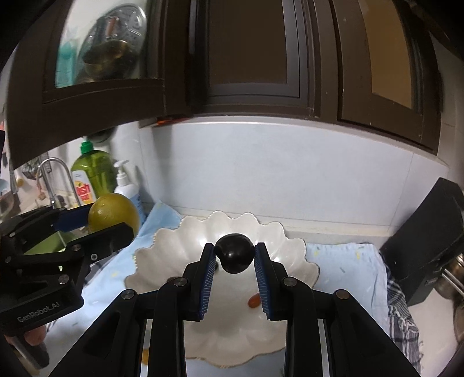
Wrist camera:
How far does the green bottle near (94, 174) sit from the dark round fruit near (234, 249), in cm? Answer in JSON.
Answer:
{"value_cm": 35.8}
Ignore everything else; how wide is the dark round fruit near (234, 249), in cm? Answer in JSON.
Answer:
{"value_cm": 2.4}
